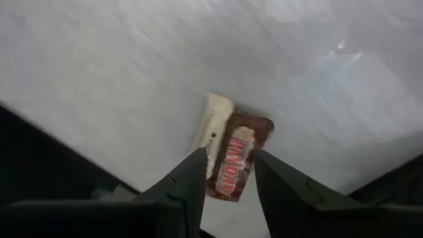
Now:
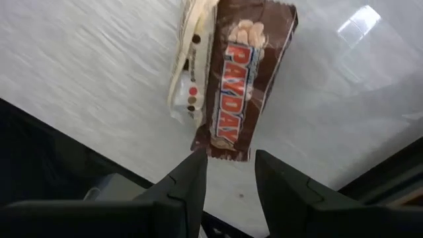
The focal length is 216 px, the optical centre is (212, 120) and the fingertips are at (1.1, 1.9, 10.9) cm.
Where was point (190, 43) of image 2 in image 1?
[210, 136]
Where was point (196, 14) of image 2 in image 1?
[215, 122]
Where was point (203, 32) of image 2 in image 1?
[218, 131]
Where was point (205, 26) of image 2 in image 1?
[219, 128]
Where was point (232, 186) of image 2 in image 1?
[226, 214]
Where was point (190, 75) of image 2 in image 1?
[207, 151]
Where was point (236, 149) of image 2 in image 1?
[231, 196]
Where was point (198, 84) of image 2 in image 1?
[211, 157]
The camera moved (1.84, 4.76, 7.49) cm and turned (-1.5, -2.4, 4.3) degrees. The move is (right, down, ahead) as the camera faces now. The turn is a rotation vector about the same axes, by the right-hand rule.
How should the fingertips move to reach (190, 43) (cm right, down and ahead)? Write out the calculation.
In image 1: (210, 136)
Lens distortion: small
With the camera's turn undone = (210, 136) rotated by (1.5, 2.4, -4.3) degrees = (220, 130)
Parallax in y = 130 − 43 = 87 px
Pixels from centre = 130 − 120 = 10 px
Depth = (focal length × move down − pixels from centre × move ahead) ÷ parallax = (216 × 4.76 − 10 × 7.49) ÷ 87 = (1028.16 − 74.9) ÷ 87 = 953.26 ÷ 87 = 11.0 cm
Right of the camera = (x − centre x) × depth ÷ focal length = (190 − 212) × 11.0 ÷ 216 = -1.1 cm
Down from the camera = (y − centre y) × depth ÷ focal length = (43 − 120) × 11.0 ÷ 216 = -3.9 cm
From the fingertips = (right, down, depth) − fingertips = (-1.1, -3.9, 11.0) − (1.1, 1.9, 10.9) = (-2.2, -5.8, 0.1) cm
Is that point where the fingertips would close? no
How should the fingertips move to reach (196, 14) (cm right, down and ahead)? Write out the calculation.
In image 1: (215, 122)
Lens distortion: small
With the camera's turn undone = (215, 122) rotated by (1.5, 2.4, -4.3) degrees = (224, 116)
Parallax in y = 116 − 14 = 102 px
Pixels from centre = 116 − 120 = -4 px
Depth = (focal length × move down − pixels from centre × move ahead) ÷ parallax = (216 × 4.76 − (-4) × 7.49) ÷ 102 = (1028.16 − (-29.96)) ÷ 102 = 1058.12 ÷ 102 = 10.4 cm
Right of the camera = (x − centre x) × depth ÷ focal length = (196 − 212) × 10.4 ÷ 216 = -0.8 cm
Down from the camera = (y − centre y) × depth ÷ focal length = (14 − 120) × 10.4 ÷ 216 = -5.1 cm
From the fingertips = (right, down, depth) − fingertips = (-0.8, -5.1, 10.4) − (1.1, 1.9, 10.9) = (-1.9, -7.0, -0.5) cm
Is that point where the fingertips would close? no
